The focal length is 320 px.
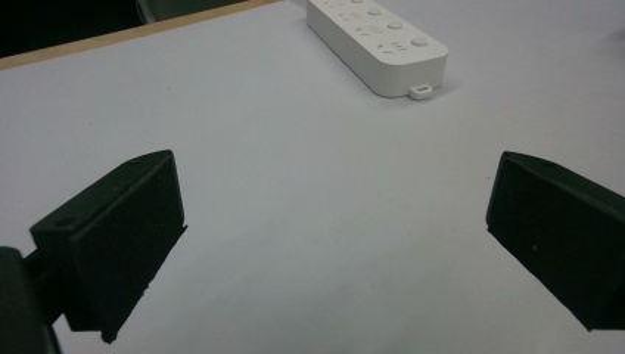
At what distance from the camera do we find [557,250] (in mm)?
73

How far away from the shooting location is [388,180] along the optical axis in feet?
0.709

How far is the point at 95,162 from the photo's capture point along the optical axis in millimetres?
237

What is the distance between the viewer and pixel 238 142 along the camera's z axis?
0.250m

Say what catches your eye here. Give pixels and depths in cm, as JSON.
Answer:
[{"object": "power strip", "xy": [378, 43], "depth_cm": 29.1}]

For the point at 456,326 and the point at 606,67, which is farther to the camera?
the point at 606,67

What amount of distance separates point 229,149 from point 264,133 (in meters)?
0.032

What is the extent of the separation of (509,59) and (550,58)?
0.144 feet

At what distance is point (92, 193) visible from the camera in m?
0.068

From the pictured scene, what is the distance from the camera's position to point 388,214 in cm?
19.6

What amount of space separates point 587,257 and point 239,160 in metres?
0.204

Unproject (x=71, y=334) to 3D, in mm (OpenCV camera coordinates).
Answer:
(-112, 72, 147)

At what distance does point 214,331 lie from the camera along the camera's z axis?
0.151 metres

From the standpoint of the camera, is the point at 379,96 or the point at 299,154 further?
the point at 379,96

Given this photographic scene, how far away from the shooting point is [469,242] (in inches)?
7.08

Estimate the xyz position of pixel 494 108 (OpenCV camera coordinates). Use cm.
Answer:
(15.5, -5.9, 27.1)

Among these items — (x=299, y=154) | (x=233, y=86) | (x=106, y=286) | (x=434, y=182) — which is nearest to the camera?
(x=106, y=286)

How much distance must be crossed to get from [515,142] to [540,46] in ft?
0.628
